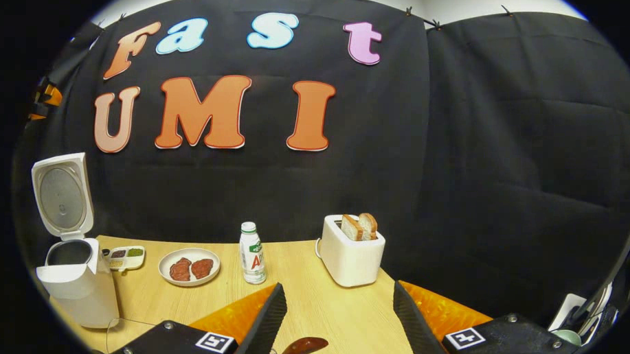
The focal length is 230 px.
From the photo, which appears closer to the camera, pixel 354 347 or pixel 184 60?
pixel 354 347

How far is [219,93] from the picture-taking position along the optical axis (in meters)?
0.690

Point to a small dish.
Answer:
[124, 256]

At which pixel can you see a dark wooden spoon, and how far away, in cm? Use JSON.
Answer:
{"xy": [299, 349], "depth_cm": 17.0}

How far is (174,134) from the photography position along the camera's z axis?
680 millimetres

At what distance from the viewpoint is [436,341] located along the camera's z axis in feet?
0.183

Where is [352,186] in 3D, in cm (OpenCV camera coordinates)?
(15.4, 4.6, 89.8)

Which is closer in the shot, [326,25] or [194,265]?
[194,265]

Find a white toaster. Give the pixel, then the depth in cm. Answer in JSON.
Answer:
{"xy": [350, 253], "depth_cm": 50.6}

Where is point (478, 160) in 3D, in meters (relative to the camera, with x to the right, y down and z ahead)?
(0.605, -0.079, 0.664)

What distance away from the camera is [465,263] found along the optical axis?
0.652 metres

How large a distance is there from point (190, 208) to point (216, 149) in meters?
0.279

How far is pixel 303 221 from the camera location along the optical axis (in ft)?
2.903

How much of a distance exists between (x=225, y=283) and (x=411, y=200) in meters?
0.865

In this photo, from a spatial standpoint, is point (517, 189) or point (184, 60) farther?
point (184, 60)

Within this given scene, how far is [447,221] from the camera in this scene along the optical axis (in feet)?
2.512

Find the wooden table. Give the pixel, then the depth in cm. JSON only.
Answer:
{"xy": [334, 322], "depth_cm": 39.2}

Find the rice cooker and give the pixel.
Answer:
(79, 285)

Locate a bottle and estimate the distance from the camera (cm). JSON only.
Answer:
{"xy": [251, 262], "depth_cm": 51.8}

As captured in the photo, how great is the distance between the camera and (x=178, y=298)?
1.356 feet

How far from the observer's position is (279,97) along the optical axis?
0.749 meters

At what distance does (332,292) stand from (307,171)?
501 mm

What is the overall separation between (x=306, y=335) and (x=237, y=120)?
2.477ft
